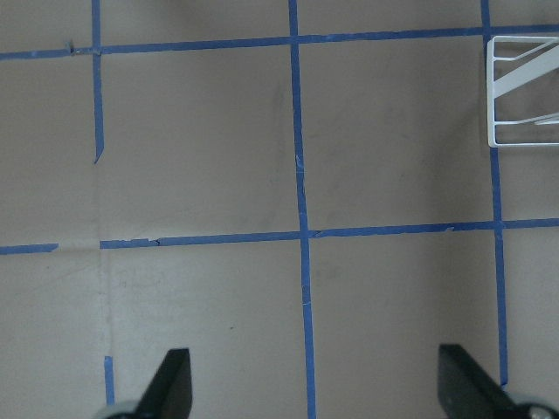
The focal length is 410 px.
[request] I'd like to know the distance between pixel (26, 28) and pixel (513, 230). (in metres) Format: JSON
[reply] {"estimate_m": 0.647}
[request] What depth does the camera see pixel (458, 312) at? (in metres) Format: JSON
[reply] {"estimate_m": 0.496}
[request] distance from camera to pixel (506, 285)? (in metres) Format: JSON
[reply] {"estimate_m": 0.496}
